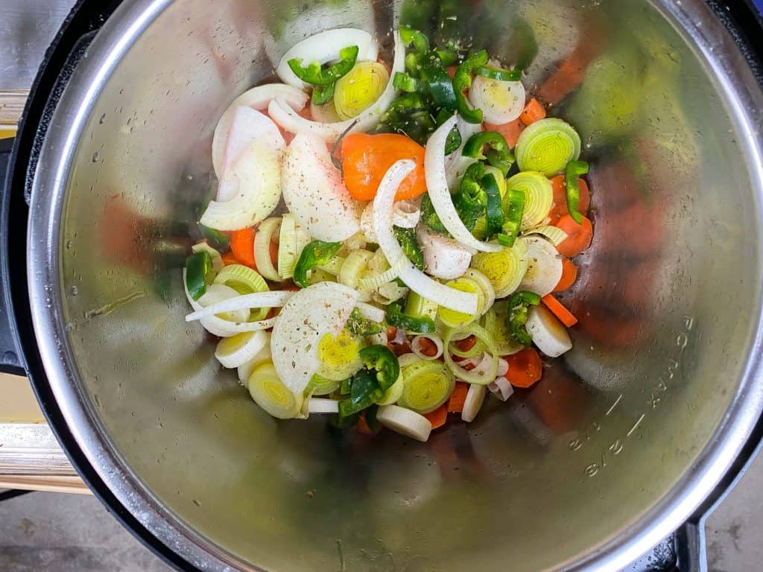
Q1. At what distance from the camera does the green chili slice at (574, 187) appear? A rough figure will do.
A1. about 0.38 metres

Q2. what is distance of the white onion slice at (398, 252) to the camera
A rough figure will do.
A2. about 0.36 metres

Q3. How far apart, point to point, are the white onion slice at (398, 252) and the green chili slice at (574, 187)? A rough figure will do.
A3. about 0.09 metres

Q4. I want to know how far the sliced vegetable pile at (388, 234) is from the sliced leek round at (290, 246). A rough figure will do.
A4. about 0.05 metres

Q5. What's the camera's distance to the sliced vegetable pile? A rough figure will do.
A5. about 0.36 metres

